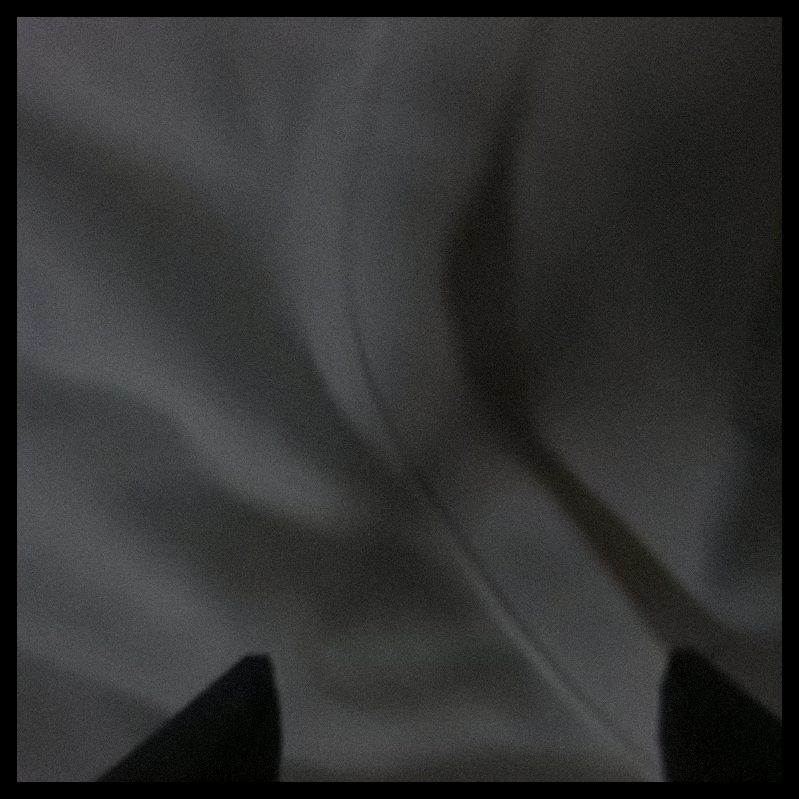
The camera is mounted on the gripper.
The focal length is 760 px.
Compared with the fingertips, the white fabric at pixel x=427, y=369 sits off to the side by 7 mm to the left.
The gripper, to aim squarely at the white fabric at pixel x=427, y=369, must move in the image up.
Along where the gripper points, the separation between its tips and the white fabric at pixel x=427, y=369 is 70 mm.
